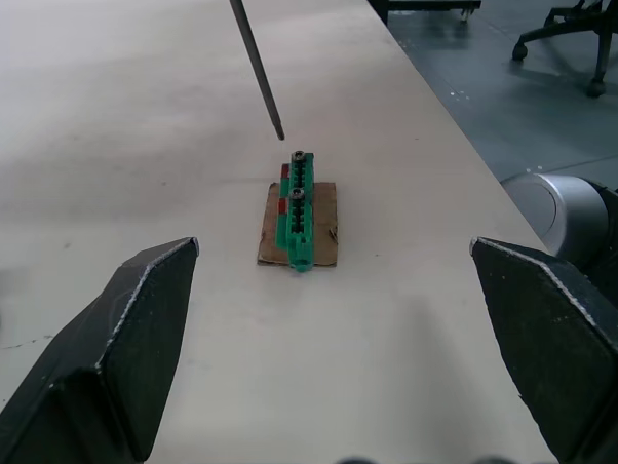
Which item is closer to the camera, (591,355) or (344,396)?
(591,355)

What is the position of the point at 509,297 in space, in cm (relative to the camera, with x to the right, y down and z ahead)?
(4.2, 1.4, 8.5)

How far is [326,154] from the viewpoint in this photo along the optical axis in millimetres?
177

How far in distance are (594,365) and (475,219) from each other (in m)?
0.093

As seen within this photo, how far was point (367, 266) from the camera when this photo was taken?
13.7 centimetres

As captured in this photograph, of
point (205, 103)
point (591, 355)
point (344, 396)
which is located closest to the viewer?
point (591, 355)

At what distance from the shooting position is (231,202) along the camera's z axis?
0.524 feet

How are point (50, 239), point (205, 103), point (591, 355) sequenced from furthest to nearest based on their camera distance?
point (205, 103) → point (50, 239) → point (591, 355)

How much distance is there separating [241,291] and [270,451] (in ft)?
0.162

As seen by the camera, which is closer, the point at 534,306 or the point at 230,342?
the point at 534,306

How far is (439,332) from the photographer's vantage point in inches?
4.72

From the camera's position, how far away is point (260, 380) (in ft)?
0.368

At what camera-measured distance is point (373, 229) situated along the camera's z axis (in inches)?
5.81

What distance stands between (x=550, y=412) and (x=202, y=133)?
6.74 inches

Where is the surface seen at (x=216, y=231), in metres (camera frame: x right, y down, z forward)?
(-0.035, 0.000, 0.150)

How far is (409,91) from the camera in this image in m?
0.210

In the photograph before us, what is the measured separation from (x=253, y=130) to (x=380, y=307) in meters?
0.108

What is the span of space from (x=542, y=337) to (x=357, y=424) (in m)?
0.052

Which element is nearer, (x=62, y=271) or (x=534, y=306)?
(x=534, y=306)

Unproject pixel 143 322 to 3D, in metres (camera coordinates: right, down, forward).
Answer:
(-0.028, 0.016, 0.069)

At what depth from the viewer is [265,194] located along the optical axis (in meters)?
0.162

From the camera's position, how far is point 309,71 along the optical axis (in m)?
0.229

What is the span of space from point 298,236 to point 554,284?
0.077m
